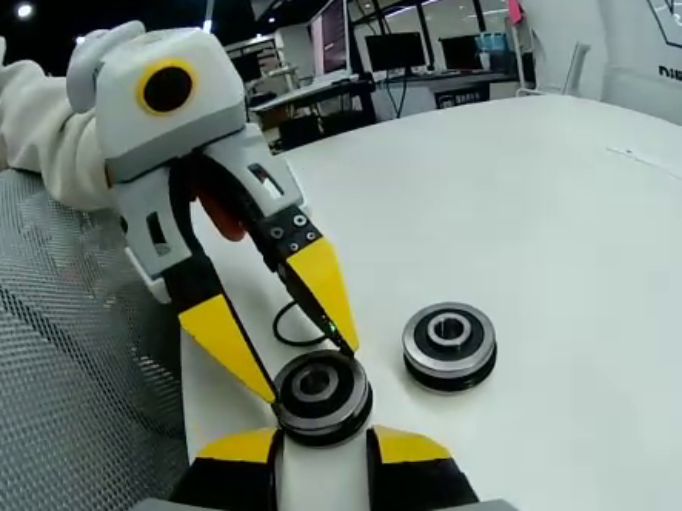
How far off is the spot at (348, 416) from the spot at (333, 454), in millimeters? about 20mm
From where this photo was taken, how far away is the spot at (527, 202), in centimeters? about 25.5cm
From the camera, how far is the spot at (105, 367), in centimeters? about 15.2cm
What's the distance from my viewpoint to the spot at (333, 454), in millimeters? about 115mm
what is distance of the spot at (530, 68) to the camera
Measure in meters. about 1.960m
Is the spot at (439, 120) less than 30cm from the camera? no
